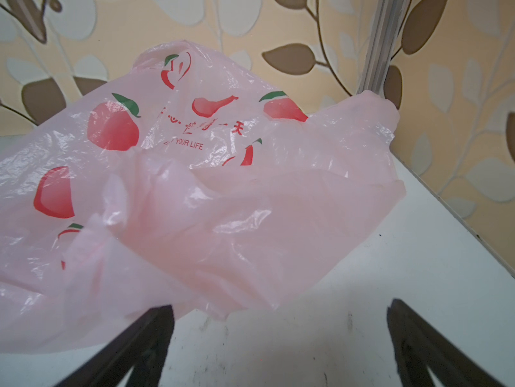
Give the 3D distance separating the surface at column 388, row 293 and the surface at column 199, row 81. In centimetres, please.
29.8 cm.

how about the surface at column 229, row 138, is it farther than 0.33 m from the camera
No.

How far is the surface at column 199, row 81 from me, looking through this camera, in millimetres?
274 mm.

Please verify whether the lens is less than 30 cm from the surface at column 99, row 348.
Yes.

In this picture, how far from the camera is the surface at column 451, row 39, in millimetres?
267 mm.

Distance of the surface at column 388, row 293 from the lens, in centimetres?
18.4 cm.

